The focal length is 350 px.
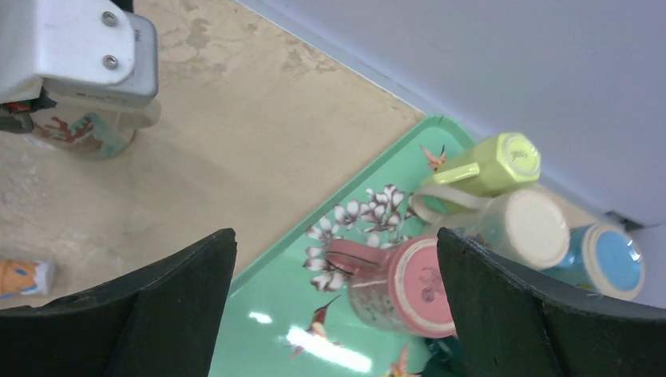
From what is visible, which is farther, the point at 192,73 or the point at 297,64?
the point at 297,64

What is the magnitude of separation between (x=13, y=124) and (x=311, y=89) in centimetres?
30.7

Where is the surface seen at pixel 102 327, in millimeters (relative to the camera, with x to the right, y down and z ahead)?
(-44, 27, 66)

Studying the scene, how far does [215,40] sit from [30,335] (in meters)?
0.46

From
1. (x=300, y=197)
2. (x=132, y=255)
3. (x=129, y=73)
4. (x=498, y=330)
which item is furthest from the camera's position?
(x=300, y=197)

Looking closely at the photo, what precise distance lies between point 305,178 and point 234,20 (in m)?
0.24

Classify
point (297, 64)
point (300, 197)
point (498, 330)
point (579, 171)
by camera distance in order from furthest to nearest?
1. point (579, 171)
2. point (297, 64)
3. point (300, 197)
4. point (498, 330)

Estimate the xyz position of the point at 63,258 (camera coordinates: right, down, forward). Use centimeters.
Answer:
(-25.7, 6.7, 33.0)

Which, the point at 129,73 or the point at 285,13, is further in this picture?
the point at 285,13

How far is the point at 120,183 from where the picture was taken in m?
0.36

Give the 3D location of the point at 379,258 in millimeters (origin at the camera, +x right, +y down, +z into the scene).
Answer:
(41, 62, 306)

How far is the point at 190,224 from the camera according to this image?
0.37 m

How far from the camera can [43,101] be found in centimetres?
17.4

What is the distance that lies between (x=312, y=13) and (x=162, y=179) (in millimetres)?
300

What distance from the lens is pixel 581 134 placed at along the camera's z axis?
0.46 metres

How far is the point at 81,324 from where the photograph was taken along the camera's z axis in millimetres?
61

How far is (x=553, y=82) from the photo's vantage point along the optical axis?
1.368 feet

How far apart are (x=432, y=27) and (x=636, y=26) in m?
0.20

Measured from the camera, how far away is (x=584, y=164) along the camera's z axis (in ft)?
1.65

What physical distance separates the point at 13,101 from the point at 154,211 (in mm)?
220

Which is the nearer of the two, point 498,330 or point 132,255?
point 498,330

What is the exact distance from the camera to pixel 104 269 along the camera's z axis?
13.22 inches

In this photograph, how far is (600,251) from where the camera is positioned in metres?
0.36
